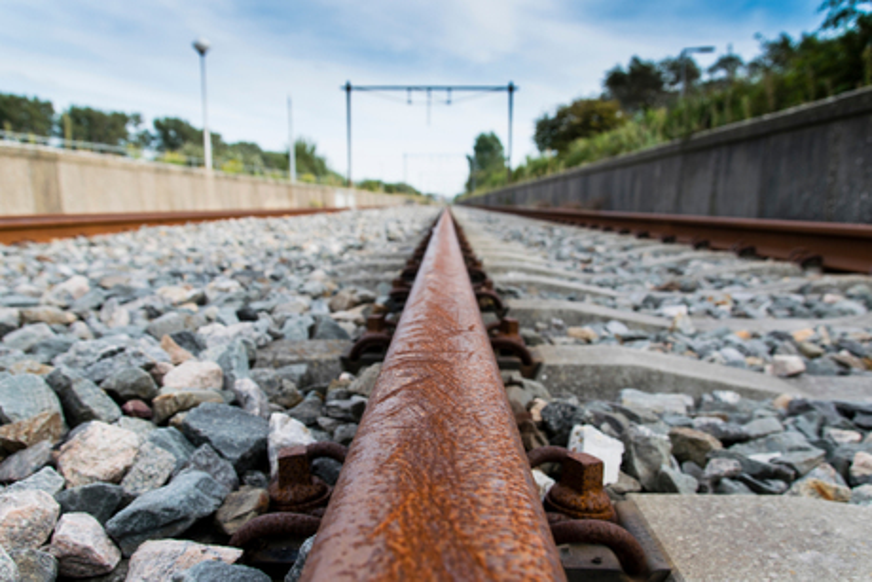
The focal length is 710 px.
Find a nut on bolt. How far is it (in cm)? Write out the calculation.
Position in the image: (296, 484)
Edges: (287, 448), (304, 512)
Size in the image = √((304 - 287)² + (512 - 448)²) = 66 px
True size ≈ 3.2 cm
Distance from the camera = focal length × true size / size in the image = 710 × 3.2 / 66 = 34.4 cm
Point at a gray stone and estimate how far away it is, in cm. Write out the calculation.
Position in the image: (165, 510)
Edges: (112, 537), (222, 486)
Size in the image = √((222 - 112)² + (537 - 486)²) = 121 px
True size ≈ 6.0 cm
Distance from the camera = focal length × true size / size in the image = 710 × 6.0 / 121 = 35.2 cm
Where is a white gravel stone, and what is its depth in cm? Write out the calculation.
Position in the image: (97, 455)
Edges: (59, 469), (139, 438)
Size in the image = √((139 - 59)² + (469 - 438)²) = 86 px
True size ≈ 4.7 cm
Distance from the camera = focal length × true size / size in the image = 710 × 4.7 / 86 = 38.8 cm
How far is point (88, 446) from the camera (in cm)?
39.8
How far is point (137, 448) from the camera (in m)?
0.408
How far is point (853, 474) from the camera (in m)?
0.444
